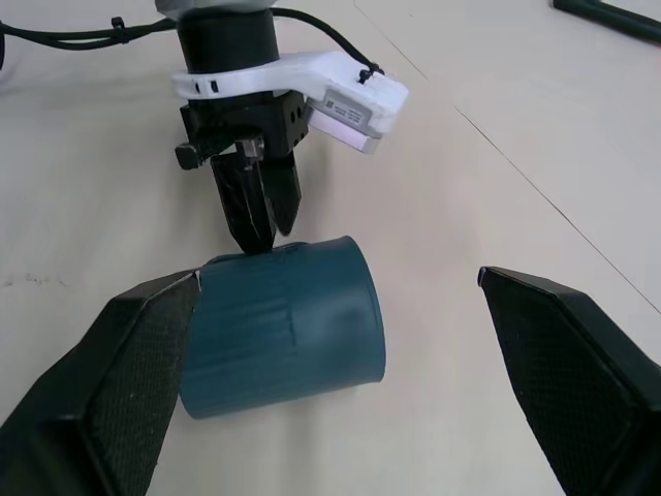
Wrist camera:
(1) Is it the case that pixel (x=146, y=468) lies farther from the camera than pixel (x=535, y=178)? (Y/N)
Solution: N.
(2) Which of the two, pixel (x=316, y=79) or pixel (x=132, y=423), is further from the camera?
Solution: Pixel (x=316, y=79).
(3) Which one's nearer, pixel (x=310, y=113) or pixel (x=516, y=163)?
Solution: Pixel (x=310, y=113).
(4) Pixel (x=318, y=187) is how far from the camera?
Solution: 29.0 centimetres.
(5) How far apart, point to point, are pixel (x=146, y=468) and pixel (x=132, y=423)?
Solution: 1.1 centimetres.
